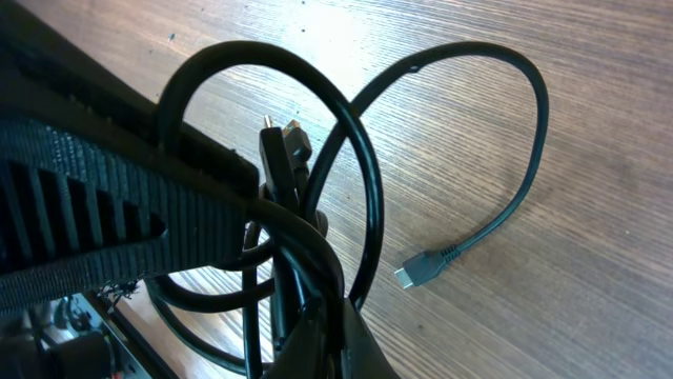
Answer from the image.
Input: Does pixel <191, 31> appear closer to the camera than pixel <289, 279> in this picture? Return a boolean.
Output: False
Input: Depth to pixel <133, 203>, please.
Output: Approx. 64 millimeters.
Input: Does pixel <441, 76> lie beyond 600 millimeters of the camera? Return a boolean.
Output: False
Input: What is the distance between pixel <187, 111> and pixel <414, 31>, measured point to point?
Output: Approx. 270 millimeters.
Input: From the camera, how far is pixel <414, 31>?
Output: Approx. 270 millimeters.
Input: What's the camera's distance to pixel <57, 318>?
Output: Approx. 481 millimeters.
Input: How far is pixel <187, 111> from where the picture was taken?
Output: Approx. 397 millimeters.
